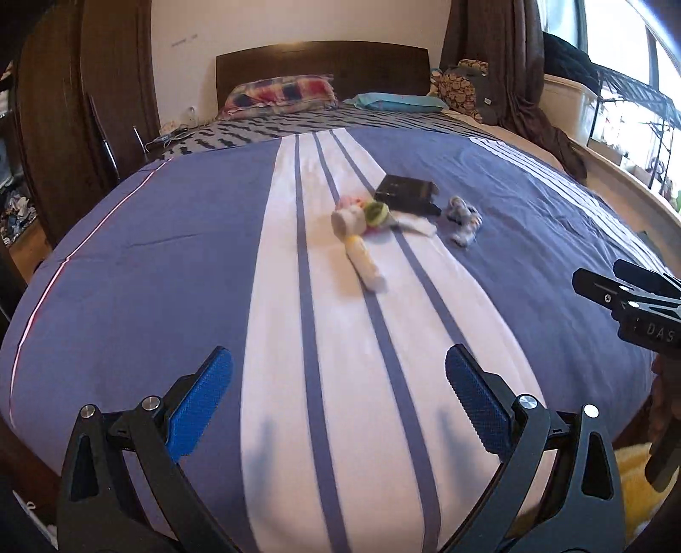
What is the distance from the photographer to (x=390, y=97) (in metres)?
1.227

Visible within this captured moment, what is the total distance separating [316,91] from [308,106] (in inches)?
4.04

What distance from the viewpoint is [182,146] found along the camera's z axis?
2.677 ft

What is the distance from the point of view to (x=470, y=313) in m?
0.194

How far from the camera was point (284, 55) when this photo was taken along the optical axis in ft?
4.073

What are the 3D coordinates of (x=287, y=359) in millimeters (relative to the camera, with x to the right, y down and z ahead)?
(-37, 58, 172)

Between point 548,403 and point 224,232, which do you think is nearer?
point 548,403

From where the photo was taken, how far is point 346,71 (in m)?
1.360

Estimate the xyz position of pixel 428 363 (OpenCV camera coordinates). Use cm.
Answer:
(5.9, 5.9, 16.5)

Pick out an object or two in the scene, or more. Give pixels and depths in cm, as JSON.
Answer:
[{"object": "dark headboard", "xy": [324, 60], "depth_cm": 129.8}, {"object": "white tube", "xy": [367, 264], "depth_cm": 22.6}, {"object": "black box", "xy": [407, 192], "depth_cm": 31.5}, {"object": "crumpled foil wrapper", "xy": [463, 221], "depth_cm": 29.5}]

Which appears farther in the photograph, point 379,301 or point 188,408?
point 379,301

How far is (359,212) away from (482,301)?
0.489 feet

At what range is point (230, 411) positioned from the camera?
0.141 m

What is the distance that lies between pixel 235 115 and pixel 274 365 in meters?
1.456

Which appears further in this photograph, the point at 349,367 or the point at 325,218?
the point at 325,218

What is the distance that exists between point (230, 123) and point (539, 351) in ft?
4.911

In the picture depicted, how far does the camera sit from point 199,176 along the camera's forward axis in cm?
48.5

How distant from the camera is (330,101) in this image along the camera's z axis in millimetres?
1193
